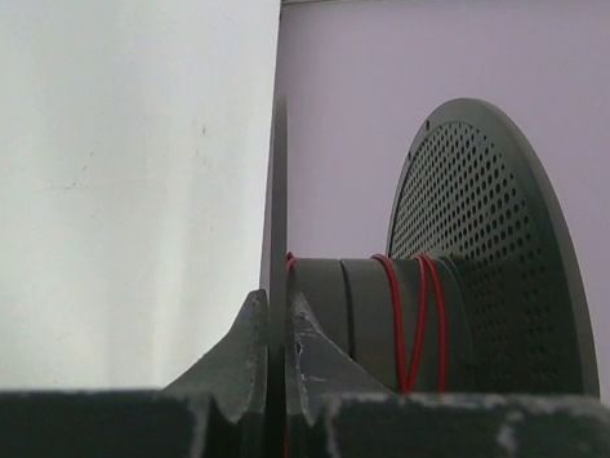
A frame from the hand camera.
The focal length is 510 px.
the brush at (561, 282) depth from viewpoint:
not in this picture
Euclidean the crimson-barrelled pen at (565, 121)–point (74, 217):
crimson-barrelled pen not visible
